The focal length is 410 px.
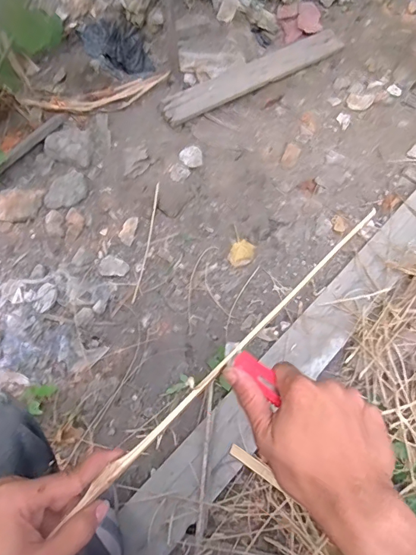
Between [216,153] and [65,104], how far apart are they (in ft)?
1.487

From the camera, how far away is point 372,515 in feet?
0.914

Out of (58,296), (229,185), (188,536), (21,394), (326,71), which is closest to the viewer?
(188,536)

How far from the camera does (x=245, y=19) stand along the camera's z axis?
125.1 cm

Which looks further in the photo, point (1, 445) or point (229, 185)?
point (229, 185)

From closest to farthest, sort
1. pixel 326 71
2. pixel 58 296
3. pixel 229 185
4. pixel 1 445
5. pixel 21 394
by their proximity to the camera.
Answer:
pixel 1 445, pixel 21 394, pixel 58 296, pixel 229 185, pixel 326 71

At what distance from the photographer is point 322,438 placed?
1.007 feet

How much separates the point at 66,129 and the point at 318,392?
103.4cm

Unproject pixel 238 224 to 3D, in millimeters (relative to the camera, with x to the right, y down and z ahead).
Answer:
(75, -133, 1037)

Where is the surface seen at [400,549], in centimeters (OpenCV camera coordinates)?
(12.3, 17.4, 26.4)

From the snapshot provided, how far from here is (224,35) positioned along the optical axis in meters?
1.231

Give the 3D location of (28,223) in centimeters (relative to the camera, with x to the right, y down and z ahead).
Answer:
(-46.0, -13.8, 105.9)

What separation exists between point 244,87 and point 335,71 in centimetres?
27.3

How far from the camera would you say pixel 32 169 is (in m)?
1.092

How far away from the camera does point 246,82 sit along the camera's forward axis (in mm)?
1170

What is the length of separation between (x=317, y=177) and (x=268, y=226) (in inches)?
7.62

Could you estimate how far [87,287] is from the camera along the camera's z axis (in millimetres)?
953

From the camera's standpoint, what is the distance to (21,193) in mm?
1070

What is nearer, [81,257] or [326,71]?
[81,257]

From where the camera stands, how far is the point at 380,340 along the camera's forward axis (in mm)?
844

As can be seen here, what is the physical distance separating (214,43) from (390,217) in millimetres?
717

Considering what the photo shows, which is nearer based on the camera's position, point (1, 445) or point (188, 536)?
point (1, 445)

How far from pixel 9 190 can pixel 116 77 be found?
46.1 cm
